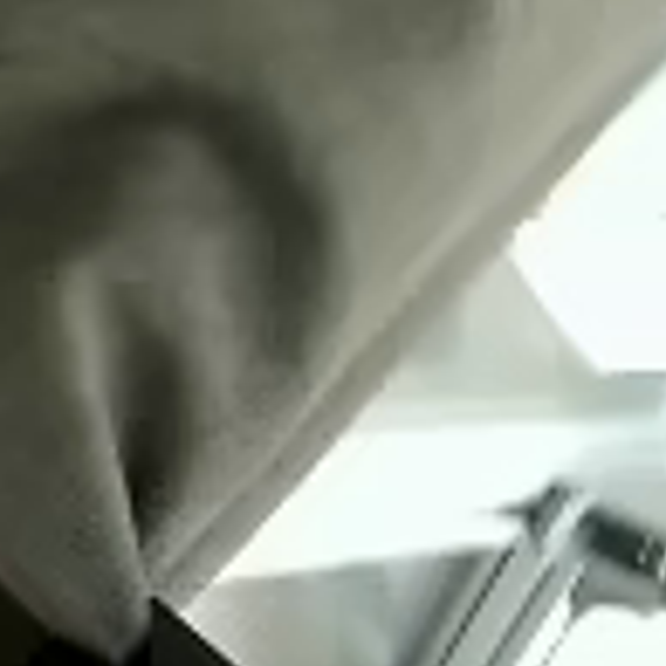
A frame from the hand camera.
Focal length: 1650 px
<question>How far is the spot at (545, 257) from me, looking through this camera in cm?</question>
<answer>32.9cm.</answer>
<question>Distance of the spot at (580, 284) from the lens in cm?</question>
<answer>34.0cm.</answer>
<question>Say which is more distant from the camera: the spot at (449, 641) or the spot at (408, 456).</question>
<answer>The spot at (449, 641).</answer>
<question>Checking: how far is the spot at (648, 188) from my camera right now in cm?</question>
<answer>33.1cm.</answer>
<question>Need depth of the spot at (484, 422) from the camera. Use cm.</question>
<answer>35.0cm.</answer>
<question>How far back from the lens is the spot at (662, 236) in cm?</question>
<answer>34.4cm.</answer>
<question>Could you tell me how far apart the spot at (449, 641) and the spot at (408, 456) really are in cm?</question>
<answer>10.0cm.</answer>
